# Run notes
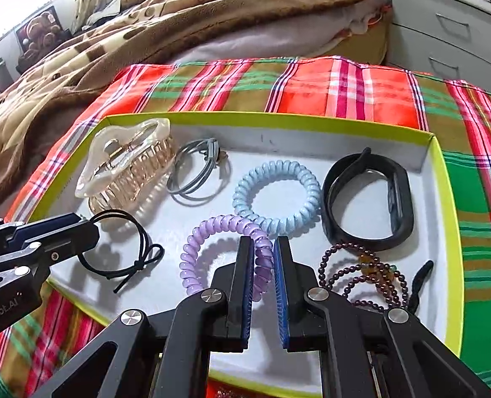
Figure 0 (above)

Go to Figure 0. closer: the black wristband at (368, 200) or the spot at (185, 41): black wristband at (368, 200)
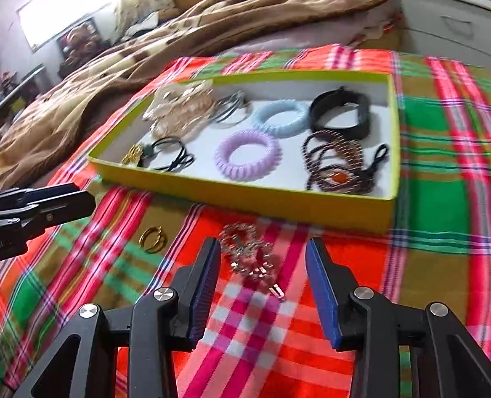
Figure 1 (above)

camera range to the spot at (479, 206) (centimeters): 11.9
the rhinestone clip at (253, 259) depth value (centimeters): 14.5
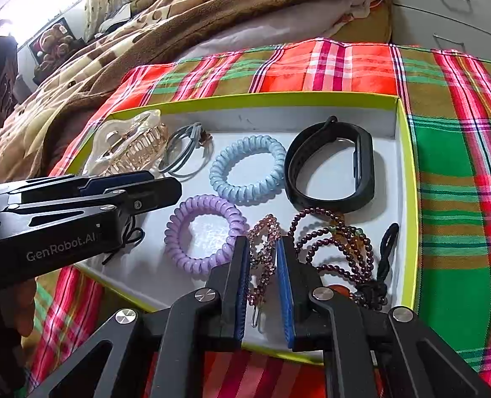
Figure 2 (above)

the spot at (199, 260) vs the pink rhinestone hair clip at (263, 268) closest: pink rhinestone hair clip at (263, 268)
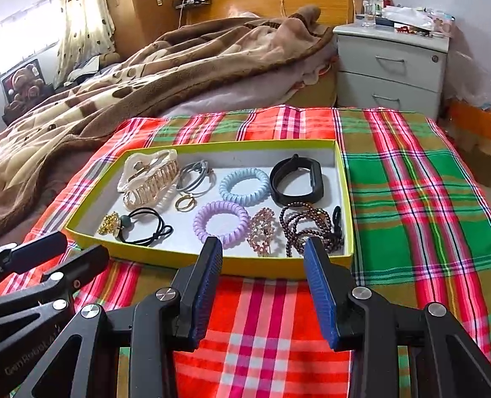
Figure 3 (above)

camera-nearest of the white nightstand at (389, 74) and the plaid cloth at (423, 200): plaid cloth
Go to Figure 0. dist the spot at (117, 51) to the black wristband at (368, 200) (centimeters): 50.4
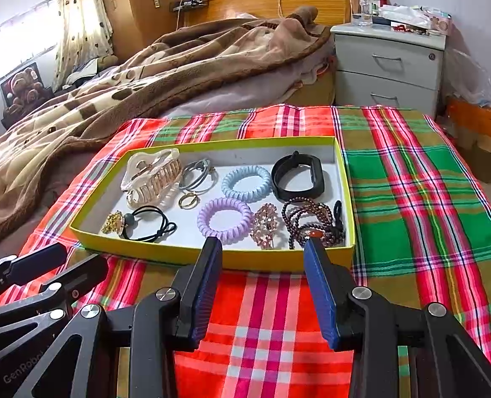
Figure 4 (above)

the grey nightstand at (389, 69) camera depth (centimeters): 67.6
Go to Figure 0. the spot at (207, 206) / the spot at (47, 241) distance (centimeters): 10.5
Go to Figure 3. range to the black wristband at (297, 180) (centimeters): 27.4
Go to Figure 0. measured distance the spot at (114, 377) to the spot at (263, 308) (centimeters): 9.1
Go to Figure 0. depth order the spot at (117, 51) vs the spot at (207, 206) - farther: spot at (117, 51)
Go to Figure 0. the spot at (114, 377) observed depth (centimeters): 4.5
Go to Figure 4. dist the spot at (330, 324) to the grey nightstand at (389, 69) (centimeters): 87.9
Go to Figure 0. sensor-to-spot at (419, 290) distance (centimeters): 11.0
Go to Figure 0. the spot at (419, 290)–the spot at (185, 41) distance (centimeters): 50.2
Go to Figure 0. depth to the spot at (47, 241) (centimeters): 11.2
